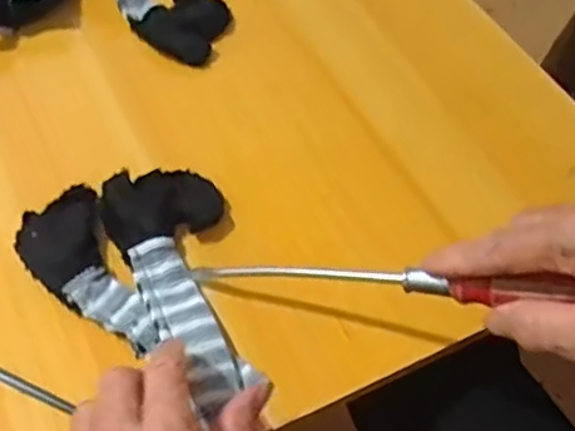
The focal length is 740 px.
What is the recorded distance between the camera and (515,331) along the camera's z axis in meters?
0.341

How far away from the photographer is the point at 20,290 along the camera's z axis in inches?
18.00

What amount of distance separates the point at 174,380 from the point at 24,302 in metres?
0.155

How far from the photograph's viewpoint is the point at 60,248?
459 millimetres

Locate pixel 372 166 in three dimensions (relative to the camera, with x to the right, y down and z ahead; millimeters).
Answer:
(57, -33, 504)

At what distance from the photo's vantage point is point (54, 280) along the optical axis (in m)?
0.450

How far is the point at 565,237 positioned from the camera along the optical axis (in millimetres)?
313

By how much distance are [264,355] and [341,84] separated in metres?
0.225

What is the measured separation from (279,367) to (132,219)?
13.4cm

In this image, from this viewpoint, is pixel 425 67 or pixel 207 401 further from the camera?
pixel 425 67

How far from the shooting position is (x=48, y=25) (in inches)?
24.02

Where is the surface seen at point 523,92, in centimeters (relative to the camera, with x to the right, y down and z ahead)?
(17.0, -8.9, 54.4)

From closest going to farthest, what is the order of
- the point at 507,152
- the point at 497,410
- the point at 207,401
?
the point at 207,401
the point at 497,410
the point at 507,152

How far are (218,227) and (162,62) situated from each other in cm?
16.3

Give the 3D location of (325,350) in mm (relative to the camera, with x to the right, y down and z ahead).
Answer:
(22, 79, 434)

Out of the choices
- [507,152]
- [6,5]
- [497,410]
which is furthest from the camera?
[6,5]

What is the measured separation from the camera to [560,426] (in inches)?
18.39

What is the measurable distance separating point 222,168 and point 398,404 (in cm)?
19.5

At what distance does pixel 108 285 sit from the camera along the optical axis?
0.451 meters

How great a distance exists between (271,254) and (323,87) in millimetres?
151

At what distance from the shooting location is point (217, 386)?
1.319 ft

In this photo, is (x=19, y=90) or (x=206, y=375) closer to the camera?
(x=206, y=375)

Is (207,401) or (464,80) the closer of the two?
(207,401)
